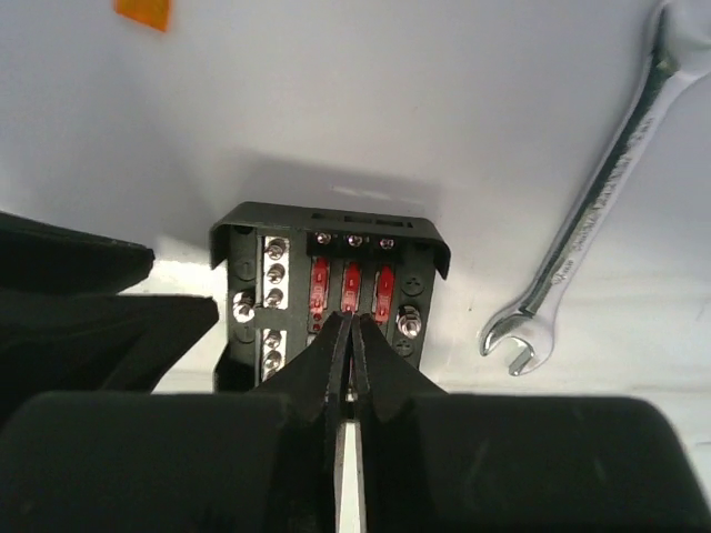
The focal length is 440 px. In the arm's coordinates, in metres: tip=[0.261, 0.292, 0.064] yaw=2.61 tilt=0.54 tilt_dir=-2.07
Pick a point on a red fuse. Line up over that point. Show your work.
Red fuse: pixel (351, 277)
Going straight down, the gripper lands at: (345, 300)
Offset right in the picture: about 0.003 m
Offset up in the picture: about 0.009 m
Picture right, in the arm's axes = (cos(yaw), sin(yaw)) = (cos(2.61), sin(2.61)) = (-0.862, 0.507)
Picture up, in the arm's axes = (-sin(yaw), cos(yaw)) = (-0.507, -0.862)
Move = offset right * picture right + offset up * picture up = 0.003 * (-0.862, 0.507) + 0.009 * (-0.507, -0.862) = (-0.007, -0.006) m
Goal = tip + move = (0.261, 0.292) + (-0.007, -0.006) = (0.254, 0.286) m
Length of the move = sqrt((-0.007)^2 + (-0.006)^2) = 0.009 m
Already lined up (within 0.02 m)? 0.009 < 0.02, so yes
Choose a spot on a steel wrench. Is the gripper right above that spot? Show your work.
Steel wrench: pixel (678, 60)
Going straight down, the gripper lands at: (345, 300)
Offset right in the picture: about 0.124 m
Offset up in the picture: about 0.086 m
Picture right, in the arm's axes = (cos(yaw), sin(yaw)) = (cos(2.61), sin(2.61)) = (-0.862, 0.507)
Picture up, in the arm's axes = (-sin(yaw), cos(yaw)) = (-0.507, -0.862)
Move = offset right * picture right + offset up * picture up = 0.124 * (-0.862, 0.507) + 0.086 * (-0.507, -0.862) = (-0.150, -0.011) m
Goal = tip + move = (0.261, 0.292) + (-0.150, -0.011) = (0.111, 0.281) m
Length of the move = sqrt((-0.150)^2 + (-0.011)^2) = 0.150 m
Lined up (within 0.02 m)? 0.150 >= 0.02, so no
